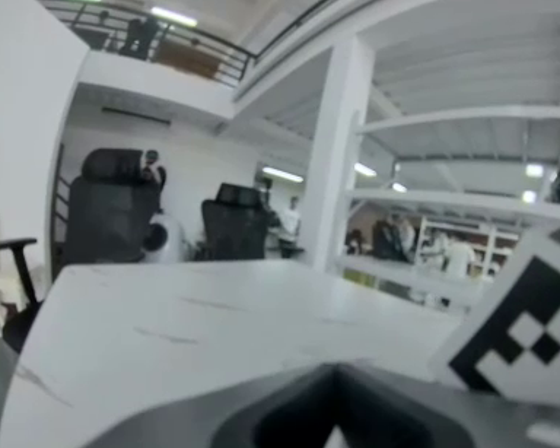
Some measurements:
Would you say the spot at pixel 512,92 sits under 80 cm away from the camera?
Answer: No.
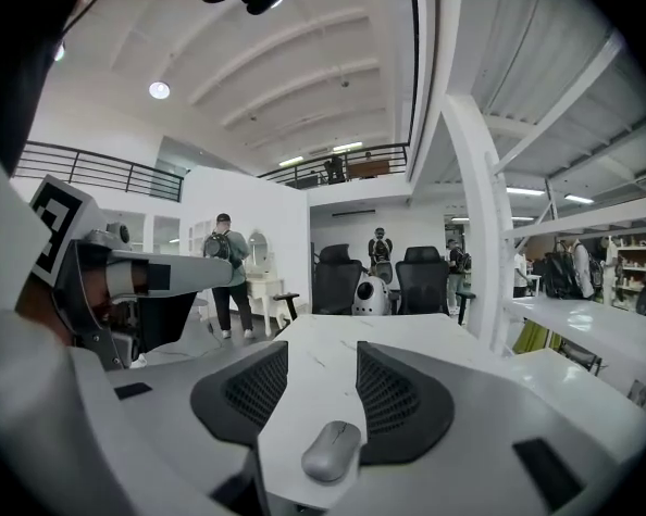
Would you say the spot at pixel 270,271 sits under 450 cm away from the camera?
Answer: Yes.
